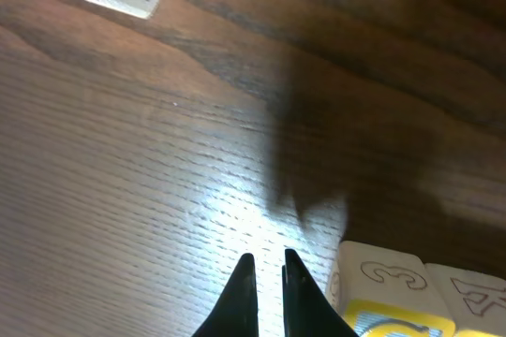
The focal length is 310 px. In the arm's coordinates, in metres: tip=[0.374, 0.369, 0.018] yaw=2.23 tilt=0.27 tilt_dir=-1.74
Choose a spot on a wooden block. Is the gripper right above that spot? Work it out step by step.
Wooden block: pixel (383, 296)
Where the gripper would land: (272, 243)
Gap right in the picture ~ 0.035 m
Gap up in the picture ~ 0.002 m
Picture right, in the arm's axes = (cos(yaw), sin(yaw)) = (cos(2.23), sin(2.23)) = (-0.612, 0.790)
Picture up, in the arm's axes = (-sin(yaw), cos(yaw)) = (-0.790, -0.612)
Move = gap right * picture right + gap up * picture up = 0.035 * (-0.612, 0.790) + 0.002 * (-0.790, -0.612) = (-0.023, 0.026) m
Target = tip + move = (0.374, 0.369) + (-0.023, 0.026) = (0.351, 0.395) m
Distance to move = sqrt((-0.023)**2 + 0.026**2) = 0.035 m
Lined up (within 0.02 m)? 0.035 >= 0.02, so no
